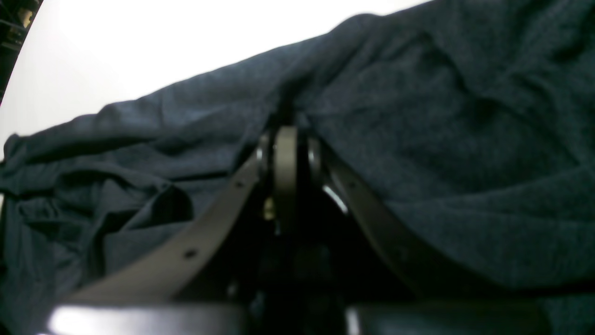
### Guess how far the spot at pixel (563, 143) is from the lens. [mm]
100mm

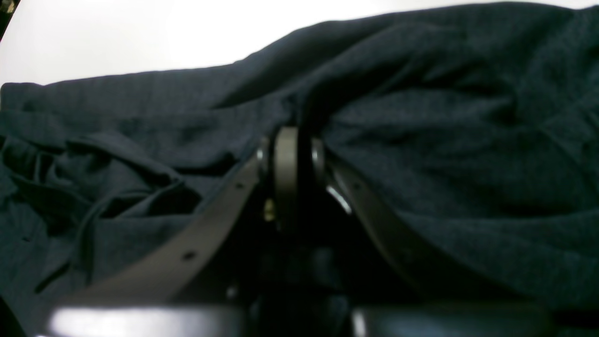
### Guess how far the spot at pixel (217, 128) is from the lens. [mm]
152mm

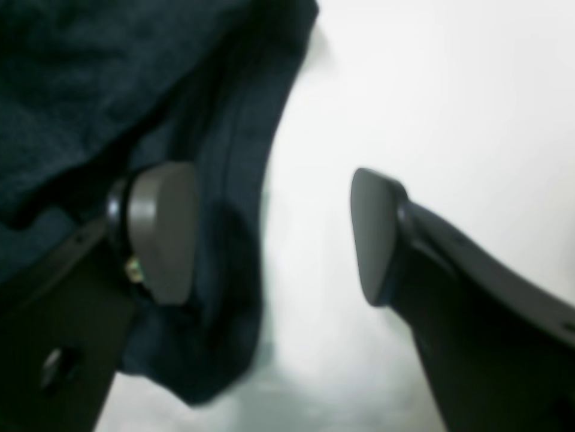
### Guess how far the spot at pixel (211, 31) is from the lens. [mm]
146mm

